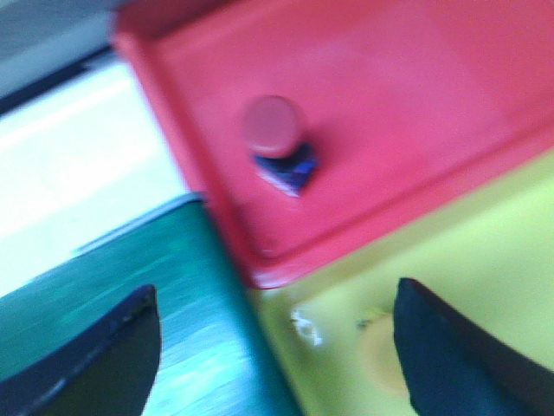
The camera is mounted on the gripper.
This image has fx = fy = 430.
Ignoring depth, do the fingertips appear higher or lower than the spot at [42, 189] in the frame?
Lower.
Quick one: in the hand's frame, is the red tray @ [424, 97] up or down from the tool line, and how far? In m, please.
0.029 meters up.
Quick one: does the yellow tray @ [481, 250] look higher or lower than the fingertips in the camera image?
Higher.
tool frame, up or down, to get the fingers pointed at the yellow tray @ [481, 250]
Down.
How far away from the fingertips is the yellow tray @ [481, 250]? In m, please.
Roughly 0.214 meters.
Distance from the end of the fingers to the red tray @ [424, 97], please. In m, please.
Roughly 0.255 meters.
